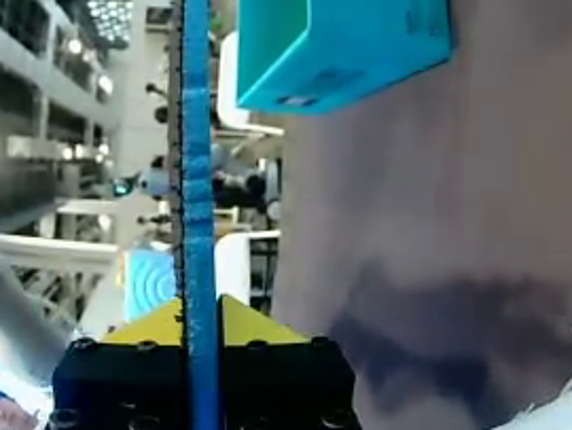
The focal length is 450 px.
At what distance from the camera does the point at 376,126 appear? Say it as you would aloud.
Five hundred twenty-one millimetres.

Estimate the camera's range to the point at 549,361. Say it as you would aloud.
Two hundred fifty-two millimetres.

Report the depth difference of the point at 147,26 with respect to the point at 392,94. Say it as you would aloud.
Six thousand two hundred thirty millimetres.

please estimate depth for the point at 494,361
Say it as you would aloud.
Three hundred nine millimetres.

